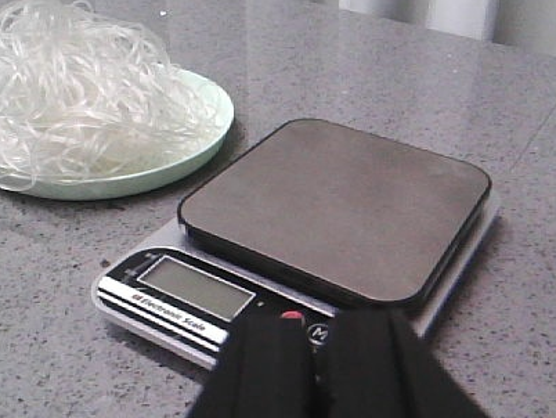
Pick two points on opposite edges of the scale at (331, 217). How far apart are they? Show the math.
Actual size ≈ 21.7 cm
Edge pixels: (115, 264), (498, 207)
Size in pixels = sqrt((498 - 115)^2 + (264 - 207)^2) = 387 px
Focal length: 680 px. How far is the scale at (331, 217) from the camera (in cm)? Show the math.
Distance from the camera = focal length * actual size / size in pixels = 680 * 21.7 / 387 = 38.1 cm
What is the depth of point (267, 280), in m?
0.333
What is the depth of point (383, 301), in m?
0.306
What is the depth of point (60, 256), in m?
0.374
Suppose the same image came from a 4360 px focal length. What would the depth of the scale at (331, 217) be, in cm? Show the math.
Distance from the camera = focal length * actual size / size in pixels = 4360 * 21.7 / 387 = 244.5 cm
